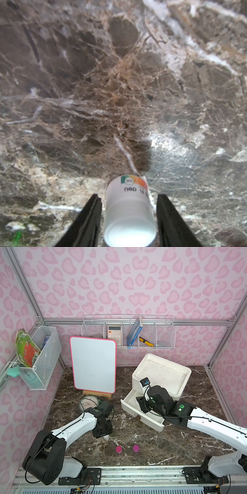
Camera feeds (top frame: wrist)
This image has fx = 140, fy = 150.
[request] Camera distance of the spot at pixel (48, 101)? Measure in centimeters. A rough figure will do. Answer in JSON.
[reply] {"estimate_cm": 9}
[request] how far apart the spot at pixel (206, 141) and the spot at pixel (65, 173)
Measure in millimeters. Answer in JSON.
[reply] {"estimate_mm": 108}
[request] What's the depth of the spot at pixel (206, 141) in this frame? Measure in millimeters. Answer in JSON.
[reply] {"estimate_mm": 101}
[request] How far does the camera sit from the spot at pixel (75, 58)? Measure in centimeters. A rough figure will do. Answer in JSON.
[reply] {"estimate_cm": 8}
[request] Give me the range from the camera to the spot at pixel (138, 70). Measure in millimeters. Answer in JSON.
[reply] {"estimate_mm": 80}
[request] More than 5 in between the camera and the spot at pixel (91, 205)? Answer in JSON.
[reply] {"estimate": false}
